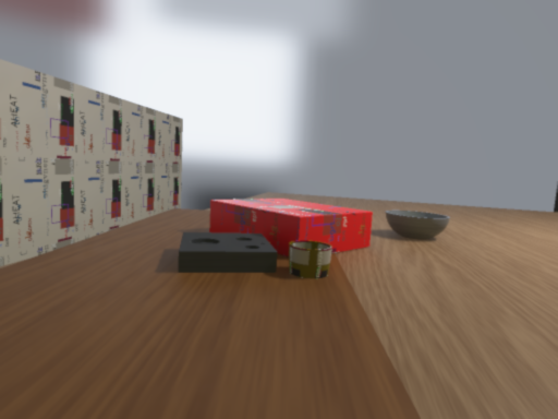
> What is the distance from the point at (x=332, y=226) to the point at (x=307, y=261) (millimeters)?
approximately 105 millimetres
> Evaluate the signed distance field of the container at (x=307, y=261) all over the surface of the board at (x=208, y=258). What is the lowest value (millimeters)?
approximately 11 millimetres
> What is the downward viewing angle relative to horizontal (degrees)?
approximately 6 deg
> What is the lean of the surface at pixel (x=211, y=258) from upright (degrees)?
approximately 0 deg
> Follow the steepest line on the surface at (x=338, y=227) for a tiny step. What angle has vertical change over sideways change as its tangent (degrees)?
approximately 90 deg
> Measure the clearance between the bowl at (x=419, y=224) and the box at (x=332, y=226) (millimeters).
approximately 91 millimetres
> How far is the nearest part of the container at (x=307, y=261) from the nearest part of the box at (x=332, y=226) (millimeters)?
approximately 25 millimetres
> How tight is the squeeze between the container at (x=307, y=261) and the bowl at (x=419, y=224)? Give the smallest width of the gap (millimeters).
approximately 229 millimetres
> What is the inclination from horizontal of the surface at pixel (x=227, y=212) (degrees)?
approximately 90 deg
